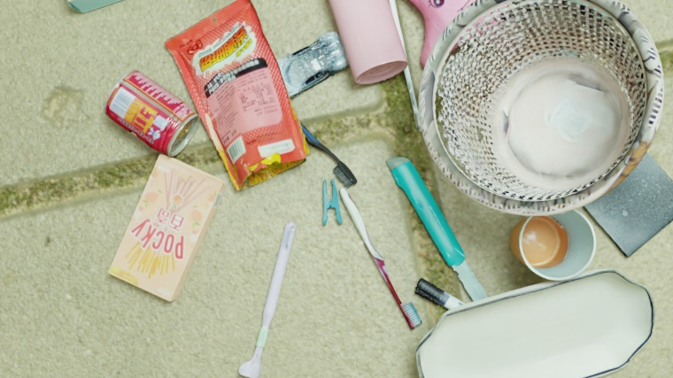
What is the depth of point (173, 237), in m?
0.954
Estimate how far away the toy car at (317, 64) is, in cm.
96.2
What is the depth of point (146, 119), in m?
0.920
